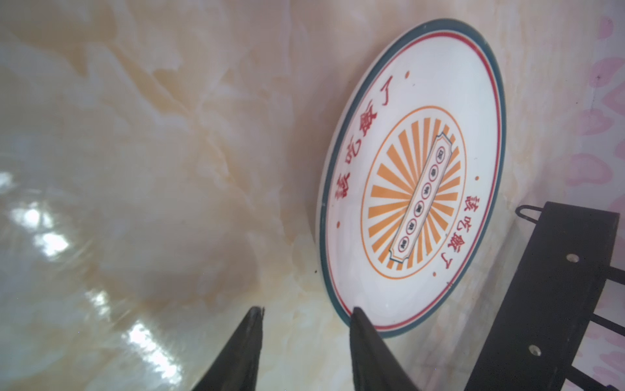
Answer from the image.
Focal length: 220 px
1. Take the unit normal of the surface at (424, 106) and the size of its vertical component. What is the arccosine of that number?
8 degrees
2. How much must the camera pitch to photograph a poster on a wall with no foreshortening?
55 degrees
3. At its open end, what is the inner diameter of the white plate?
17 centimeters
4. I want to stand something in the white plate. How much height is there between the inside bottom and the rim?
1 centimeter
